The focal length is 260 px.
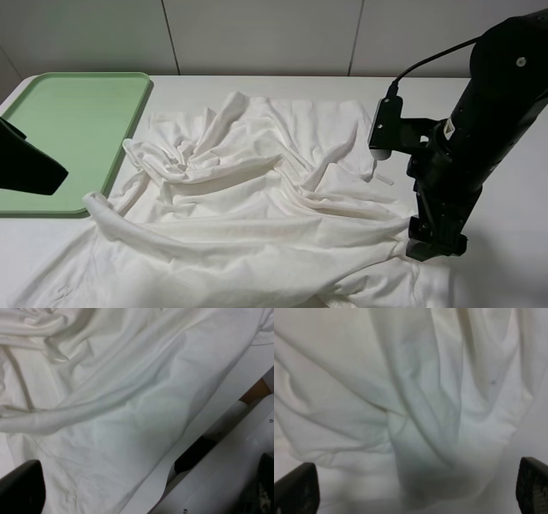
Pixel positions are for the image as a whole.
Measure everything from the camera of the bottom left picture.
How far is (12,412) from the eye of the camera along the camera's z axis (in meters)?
0.292

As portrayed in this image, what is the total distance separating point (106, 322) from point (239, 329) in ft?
0.644

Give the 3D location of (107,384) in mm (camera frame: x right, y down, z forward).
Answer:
(-41, -36, 333)

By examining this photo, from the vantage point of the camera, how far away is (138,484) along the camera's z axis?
347mm

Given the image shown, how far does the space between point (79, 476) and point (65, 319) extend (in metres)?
0.187

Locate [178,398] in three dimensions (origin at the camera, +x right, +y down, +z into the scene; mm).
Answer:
(55, -20, 365)

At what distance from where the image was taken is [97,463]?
0.327m

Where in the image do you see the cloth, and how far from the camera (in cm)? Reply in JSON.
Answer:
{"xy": [107, 407], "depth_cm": 32.2}

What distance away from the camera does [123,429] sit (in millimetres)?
343

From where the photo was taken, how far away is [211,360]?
376mm

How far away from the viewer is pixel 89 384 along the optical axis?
0.323m

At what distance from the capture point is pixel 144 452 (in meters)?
0.349

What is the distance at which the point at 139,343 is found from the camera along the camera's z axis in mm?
350

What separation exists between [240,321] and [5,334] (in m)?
0.318

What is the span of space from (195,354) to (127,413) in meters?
0.129
